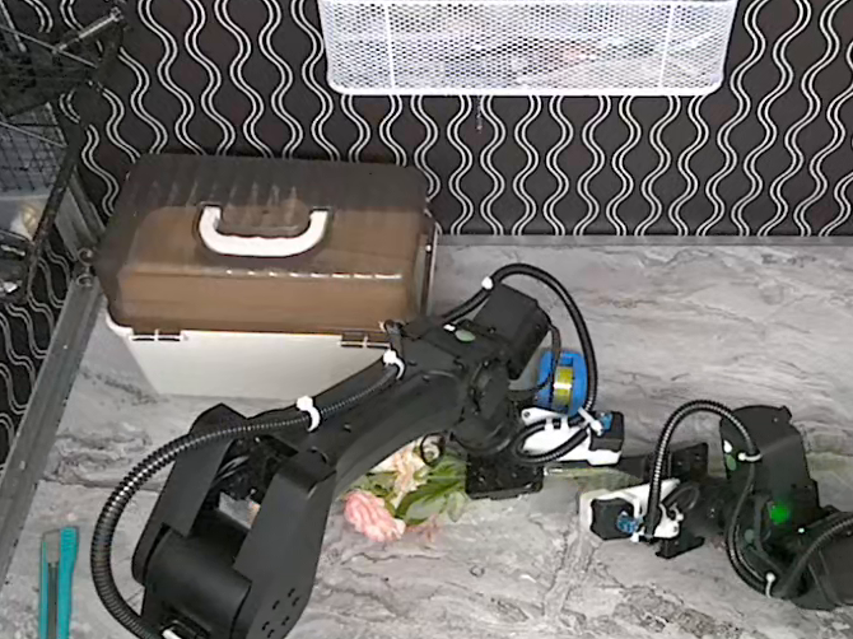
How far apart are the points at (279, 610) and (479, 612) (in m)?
0.396
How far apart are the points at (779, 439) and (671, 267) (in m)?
0.475
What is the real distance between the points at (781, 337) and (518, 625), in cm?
47.6
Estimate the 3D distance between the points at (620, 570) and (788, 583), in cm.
25.3
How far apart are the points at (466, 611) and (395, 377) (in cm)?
36.0
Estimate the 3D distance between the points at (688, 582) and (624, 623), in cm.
8.0
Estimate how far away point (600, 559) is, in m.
0.952
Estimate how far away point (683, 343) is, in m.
1.123
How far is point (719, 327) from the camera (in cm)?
115.1
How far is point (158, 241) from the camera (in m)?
1.162
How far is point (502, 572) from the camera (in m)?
0.944
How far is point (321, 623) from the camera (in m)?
0.909
